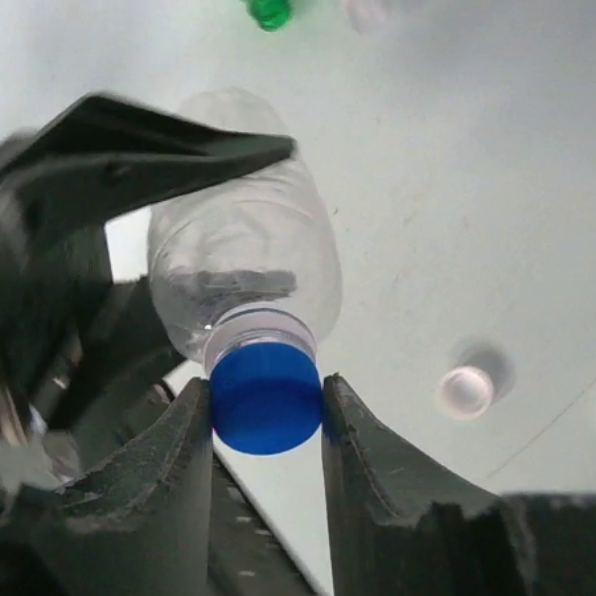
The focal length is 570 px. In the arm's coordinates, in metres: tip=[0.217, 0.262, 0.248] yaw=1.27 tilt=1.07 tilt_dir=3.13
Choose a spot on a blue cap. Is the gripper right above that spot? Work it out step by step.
Blue cap: at (264, 382)
Spot straight below the gripper: (268, 386)
Gap right in the picture: about 0.006 m
Gap up in the picture: about 0.001 m
Picture right, in the arm's axes = (cos(yaw), sin(yaw)) = (cos(1.27), sin(1.27)) = (0.296, 0.955)
Picture up, in the arm's axes = (-sin(yaw), cos(yaw)) = (-0.955, 0.296)
Move = gap right * picture right + gap up * picture up = 0.006 * (0.296, 0.955) + 0.001 * (-0.955, 0.296) = (0.001, 0.006) m
Target = tip + move = (0.217, 0.262) + (0.001, 0.006) = (0.218, 0.268) m
Distance to move = sqrt(0.001^2 + 0.006^2) = 0.006 m
Lined up (within 0.02 m)? 0.006 < 0.02, so yes
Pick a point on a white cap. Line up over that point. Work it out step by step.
White cap: at (467, 390)
Spot straight below the gripper: (268, 386)
Gap right in the picture: about 0.012 m
Gap up in the picture: about -0.005 m
Picture right, in the arm's axes = (cos(yaw), sin(yaw)) = (cos(1.27), sin(1.27)) = (0.296, 0.955)
Picture up, in the arm's axes = (-sin(yaw), cos(yaw)) = (-0.955, 0.296)
Move = gap right * picture right + gap up * picture up = 0.012 * (0.296, 0.955) + (-0.005) * (-0.955, 0.296) = (0.008, 0.010) m
Target = tip + move = (0.217, 0.262) + (0.008, 0.010) = (0.225, 0.272) m
Distance to move = sqrt(0.008^2 + 0.010^2) = 0.013 m
Lined up before the move (within 0.02 m)? 0.013 < 0.02, so yes
